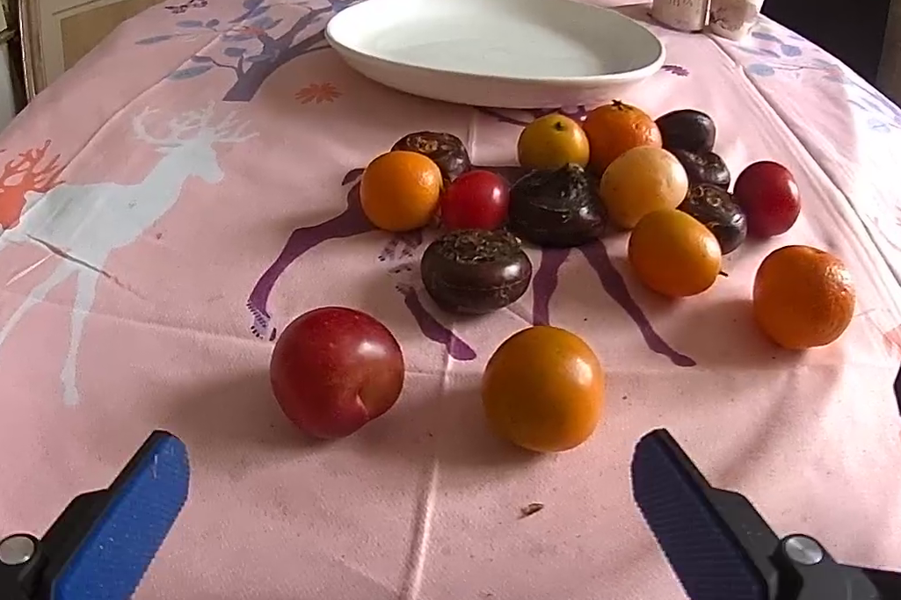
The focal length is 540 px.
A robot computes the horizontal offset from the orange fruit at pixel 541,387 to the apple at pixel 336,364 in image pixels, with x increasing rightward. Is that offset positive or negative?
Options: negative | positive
negative
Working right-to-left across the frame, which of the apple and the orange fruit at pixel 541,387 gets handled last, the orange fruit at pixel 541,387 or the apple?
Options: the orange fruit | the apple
the apple
